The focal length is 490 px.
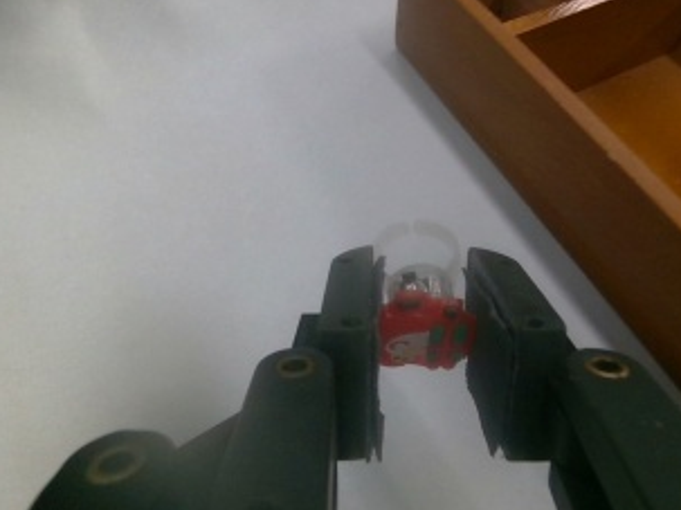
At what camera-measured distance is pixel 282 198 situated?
0.665ft

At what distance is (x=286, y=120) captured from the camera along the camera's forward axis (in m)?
0.224

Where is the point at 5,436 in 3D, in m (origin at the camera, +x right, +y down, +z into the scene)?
(-0.106, 0.058, 0.163)

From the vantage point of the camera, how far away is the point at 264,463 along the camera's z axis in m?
0.050

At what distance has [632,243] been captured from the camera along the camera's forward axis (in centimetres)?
14.7

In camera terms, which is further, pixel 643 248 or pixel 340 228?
pixel 340 228

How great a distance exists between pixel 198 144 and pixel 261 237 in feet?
0.190

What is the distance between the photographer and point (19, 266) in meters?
0.194

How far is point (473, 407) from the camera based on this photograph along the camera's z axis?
0.514 feet

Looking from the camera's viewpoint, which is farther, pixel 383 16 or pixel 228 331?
pixel 383 16

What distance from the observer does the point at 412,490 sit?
14.7cm

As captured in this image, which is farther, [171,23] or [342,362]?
[171,23]

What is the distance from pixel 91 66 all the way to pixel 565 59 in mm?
222

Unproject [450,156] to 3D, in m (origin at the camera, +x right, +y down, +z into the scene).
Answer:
(0.048, -0.043, 0.208)

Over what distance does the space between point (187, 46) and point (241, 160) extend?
3.29 inches

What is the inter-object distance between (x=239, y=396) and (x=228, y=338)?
2.1cm

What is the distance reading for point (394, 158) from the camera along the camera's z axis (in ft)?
0.686

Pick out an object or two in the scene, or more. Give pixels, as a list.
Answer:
- clear plastic band (455,248)
